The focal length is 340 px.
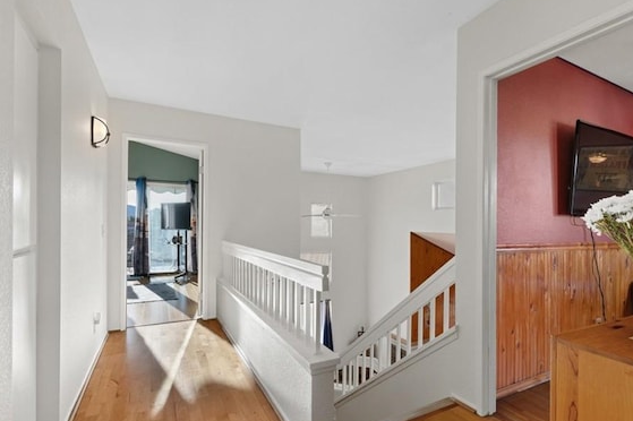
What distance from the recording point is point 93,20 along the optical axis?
2206mm

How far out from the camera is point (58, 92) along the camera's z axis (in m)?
1.79

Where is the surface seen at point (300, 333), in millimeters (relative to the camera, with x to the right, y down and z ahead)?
(-87, 713, 1990)

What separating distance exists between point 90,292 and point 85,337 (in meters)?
0.32

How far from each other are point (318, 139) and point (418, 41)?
278 centimetres

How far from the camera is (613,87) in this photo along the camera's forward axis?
269cm

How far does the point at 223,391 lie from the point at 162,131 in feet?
8.76

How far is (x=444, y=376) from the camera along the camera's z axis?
2.17m

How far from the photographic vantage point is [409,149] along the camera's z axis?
17.9ft

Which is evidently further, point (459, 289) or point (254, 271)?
point (254, 271)

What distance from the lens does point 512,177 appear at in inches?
85.1

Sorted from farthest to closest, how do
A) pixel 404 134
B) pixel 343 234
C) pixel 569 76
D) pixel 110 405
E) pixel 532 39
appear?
pixel 343 234
pixel 404 134
pixel 569 76
pixel 110 405
pixel 532 39

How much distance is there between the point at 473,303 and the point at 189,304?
11.7 feet

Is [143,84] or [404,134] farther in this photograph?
[404,134]

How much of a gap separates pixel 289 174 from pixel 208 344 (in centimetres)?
218

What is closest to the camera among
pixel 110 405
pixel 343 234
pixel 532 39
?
pixel 532 39

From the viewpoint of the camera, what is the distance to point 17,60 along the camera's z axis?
1.50 metres

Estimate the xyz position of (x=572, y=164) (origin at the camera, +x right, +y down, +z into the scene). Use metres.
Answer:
(1.87, -0.33, 2.42)

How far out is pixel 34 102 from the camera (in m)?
1.69

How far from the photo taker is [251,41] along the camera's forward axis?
237cm

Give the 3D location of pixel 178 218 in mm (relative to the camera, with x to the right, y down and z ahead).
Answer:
(-2432, 157, 6260)

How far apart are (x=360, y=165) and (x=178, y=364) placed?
17.2 feet

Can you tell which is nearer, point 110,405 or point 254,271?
point 110,405
